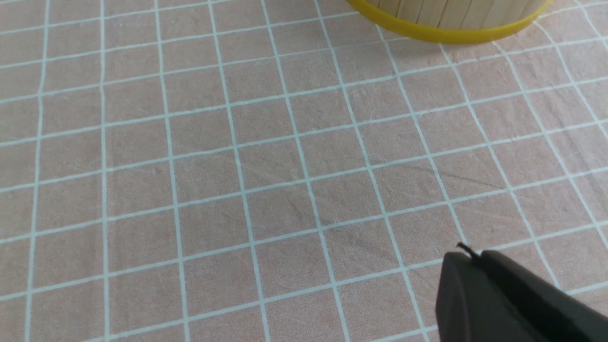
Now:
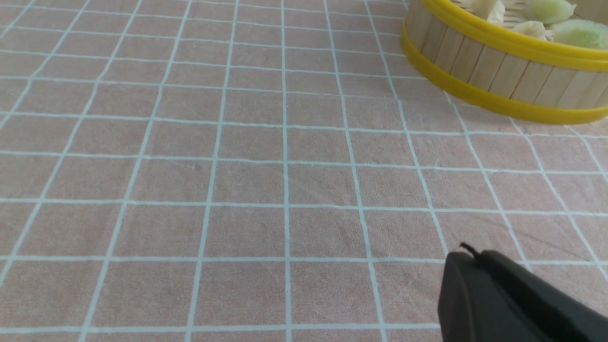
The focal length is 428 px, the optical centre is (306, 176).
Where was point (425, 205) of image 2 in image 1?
[363, 164]
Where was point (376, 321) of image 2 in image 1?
[329, 281]
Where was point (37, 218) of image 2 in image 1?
[36, 252]
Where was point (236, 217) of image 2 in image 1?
[202, 213]
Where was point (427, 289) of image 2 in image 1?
[367, 244]
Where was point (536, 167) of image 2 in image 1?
[462, 99]
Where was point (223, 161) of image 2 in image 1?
[179, 159]
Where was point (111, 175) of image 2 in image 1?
[84, 196]
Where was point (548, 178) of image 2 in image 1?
[473, 109]
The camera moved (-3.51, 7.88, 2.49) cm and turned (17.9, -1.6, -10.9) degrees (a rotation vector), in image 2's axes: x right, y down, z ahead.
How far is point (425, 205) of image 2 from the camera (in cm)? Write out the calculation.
Same point in image 1: (363, 164)
Lens distortion: small
With the camera's turn undone = (363, 164) rotated by (-17.9, 1.6, 10.9) degrees = (366, 314)
Shift in y = 314 - 205 = 109 px
Pixels from centre = 314 - 176 = 138 px
Depth = (focal length * move down - pixels from centre * move ahead) / shift = (428 * 7.88 - 138 * 2.49) / 109 = (3372.64 - 343.62) / 109 = 3029.02 / 109 = 27.8 cm
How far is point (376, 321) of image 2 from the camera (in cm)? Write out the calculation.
Same point in image 1: (329, 281)
Lens distortion: small
With the camera's turn undone = (329, 281) rotated by (-17.9, 1.6, 10.9) degrees = (308, 444)
Shift in y = 444 - 321 = 123 px
Pixels from centre = 444 - 176 = 268 px
Depth = (focal length * move down - pixels from centre * move ahead) / shift = (428 * 7.88 - 268 * 2.49) / 123 = (3372.64 - 667.32) / 123 = 2705.32 / 123 = 22.0 cm
